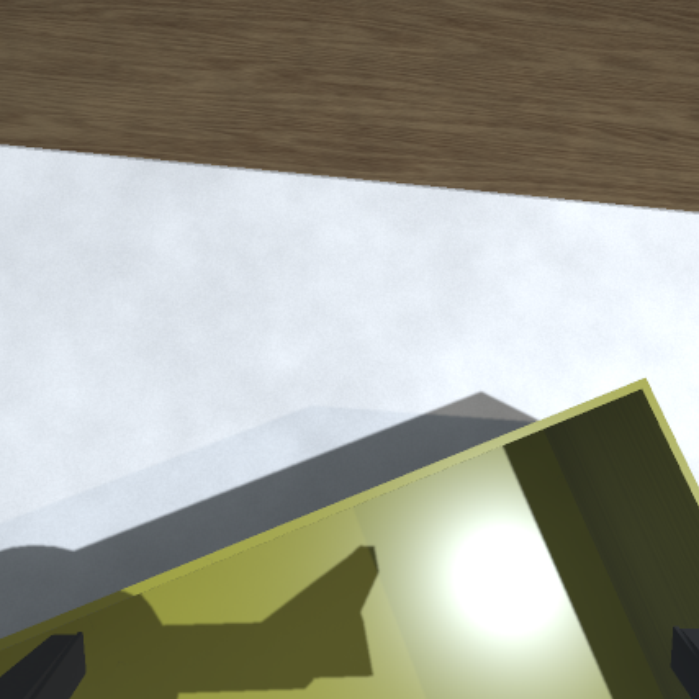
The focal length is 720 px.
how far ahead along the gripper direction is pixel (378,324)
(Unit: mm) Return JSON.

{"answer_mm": 148}

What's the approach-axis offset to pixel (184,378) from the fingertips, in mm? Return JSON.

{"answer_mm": 134}

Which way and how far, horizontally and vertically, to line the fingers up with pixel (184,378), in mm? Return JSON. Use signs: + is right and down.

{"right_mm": -65, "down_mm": -15}

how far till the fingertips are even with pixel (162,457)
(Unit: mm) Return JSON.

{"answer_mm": 123}

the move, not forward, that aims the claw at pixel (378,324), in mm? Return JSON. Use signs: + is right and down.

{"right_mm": 1, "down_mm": -32}

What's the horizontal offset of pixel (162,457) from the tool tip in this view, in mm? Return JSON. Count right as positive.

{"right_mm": -70}

